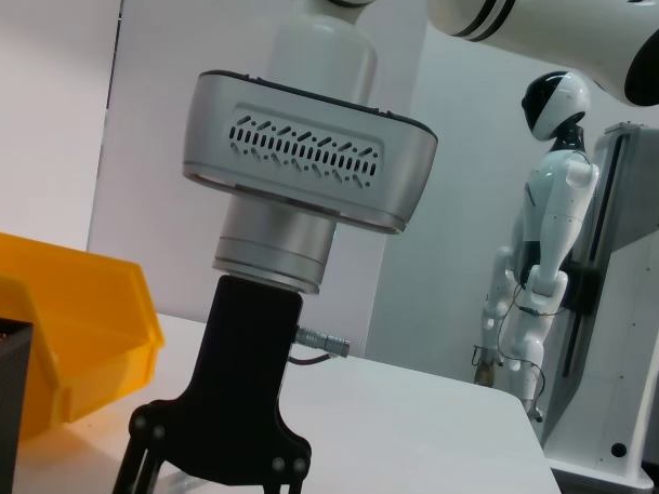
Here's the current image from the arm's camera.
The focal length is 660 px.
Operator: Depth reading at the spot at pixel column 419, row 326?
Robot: 9.1 feet
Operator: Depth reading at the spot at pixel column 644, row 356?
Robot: 6.4 feet
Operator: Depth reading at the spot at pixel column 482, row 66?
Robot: 8.8 feet
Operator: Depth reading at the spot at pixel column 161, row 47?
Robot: 2.9 feet
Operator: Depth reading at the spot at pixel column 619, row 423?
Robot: 6.4 feet
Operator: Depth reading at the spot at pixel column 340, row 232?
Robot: 2.9 feet
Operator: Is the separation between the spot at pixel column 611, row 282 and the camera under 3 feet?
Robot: no
